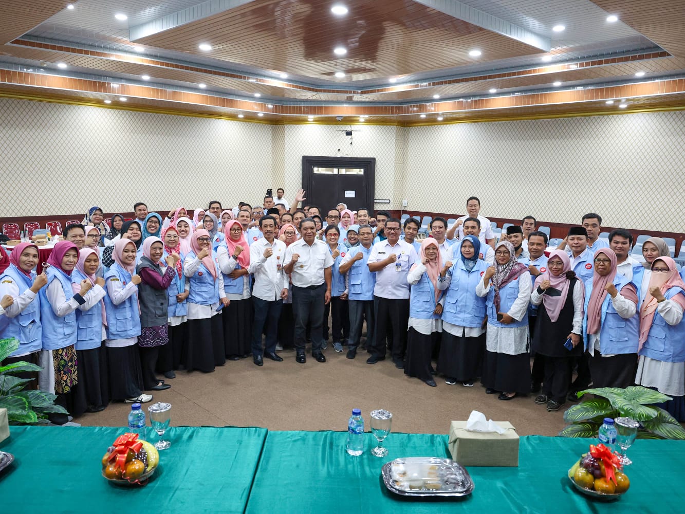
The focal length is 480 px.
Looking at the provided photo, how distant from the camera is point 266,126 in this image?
13855mm

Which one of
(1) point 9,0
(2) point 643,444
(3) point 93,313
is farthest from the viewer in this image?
(1) point 9,0

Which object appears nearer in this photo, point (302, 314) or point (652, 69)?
point (302, 314)

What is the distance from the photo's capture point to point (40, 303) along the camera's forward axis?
12.5ft

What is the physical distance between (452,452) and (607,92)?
916cm

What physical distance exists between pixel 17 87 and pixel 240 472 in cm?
989

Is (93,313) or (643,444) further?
(93,313)

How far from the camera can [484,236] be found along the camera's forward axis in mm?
7445

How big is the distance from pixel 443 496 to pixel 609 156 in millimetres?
10699

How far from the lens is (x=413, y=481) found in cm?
210

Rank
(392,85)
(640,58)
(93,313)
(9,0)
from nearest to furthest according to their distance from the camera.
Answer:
(93,313) < (9,0) < (640,58) < (392,85)

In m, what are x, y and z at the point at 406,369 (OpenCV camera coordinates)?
(0.73, 1.27, 5.46)

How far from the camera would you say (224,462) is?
2.26m

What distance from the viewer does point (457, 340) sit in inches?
204

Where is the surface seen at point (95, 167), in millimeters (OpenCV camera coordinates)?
(-5716, -2064, 11064)

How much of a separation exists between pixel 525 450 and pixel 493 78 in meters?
8.05

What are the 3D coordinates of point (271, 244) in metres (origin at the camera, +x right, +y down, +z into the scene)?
(-0.86, -0.15, 5.82)

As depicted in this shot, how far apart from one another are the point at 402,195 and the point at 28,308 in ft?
38.3

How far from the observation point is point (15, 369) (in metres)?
3.01

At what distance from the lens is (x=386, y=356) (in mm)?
6129

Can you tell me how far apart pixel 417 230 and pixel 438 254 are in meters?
0.63

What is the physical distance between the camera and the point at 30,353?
148 inches
